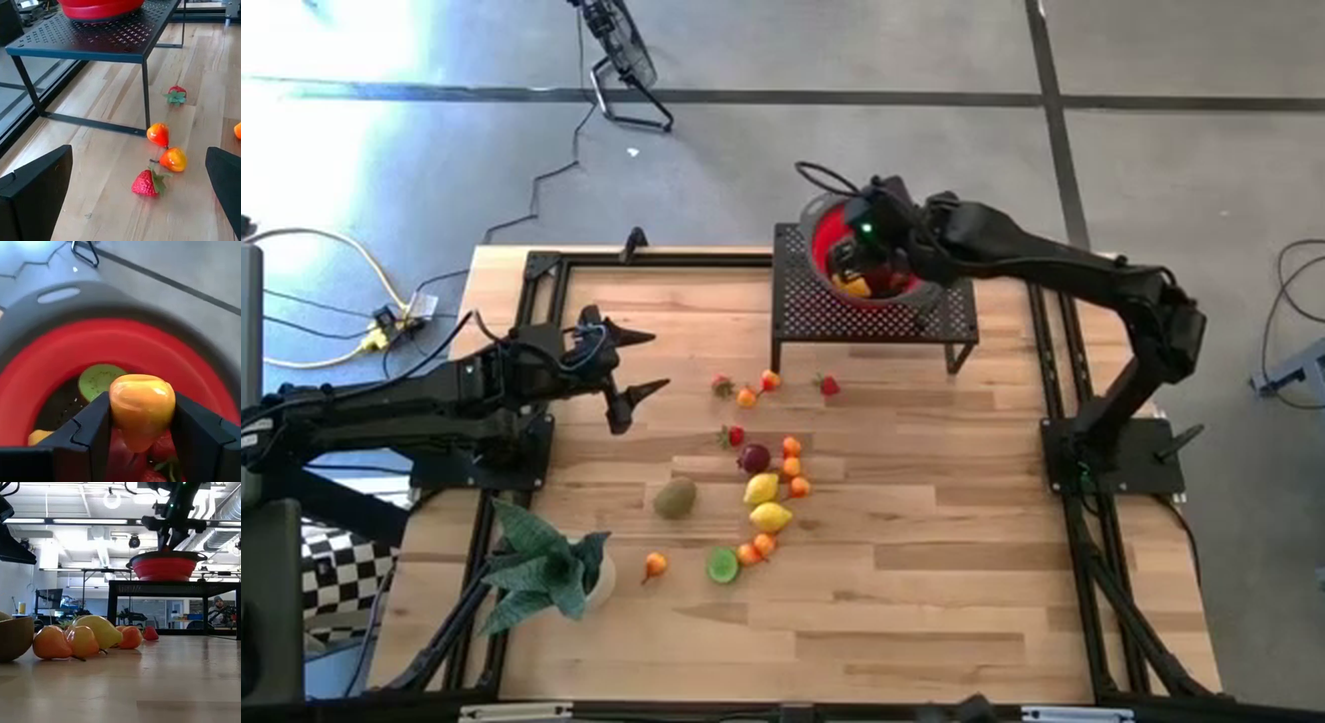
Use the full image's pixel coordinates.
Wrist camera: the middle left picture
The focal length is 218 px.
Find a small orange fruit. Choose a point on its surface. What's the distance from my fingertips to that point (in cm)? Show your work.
Where the fingertips would meet: at (143, 398), depth ≈ 10.9 cm
Small orange fruit: at (142, 406), depth ≈ 8.7 cm
Forward = object depth − fingertip depth = 8.7 − 10.9 = -2.2 cm
Right of the fingertips ≈ -0.3 cm
Down from the fingertips ≈ -0.1 cm
Total distance = √(forward² + right² + down²) = √((-2.2)² + (-0.3)² + (-0.1)²) = 2.2 cm
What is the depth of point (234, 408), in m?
0.160
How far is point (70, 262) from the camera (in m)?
1.682
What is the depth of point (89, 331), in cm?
18.5
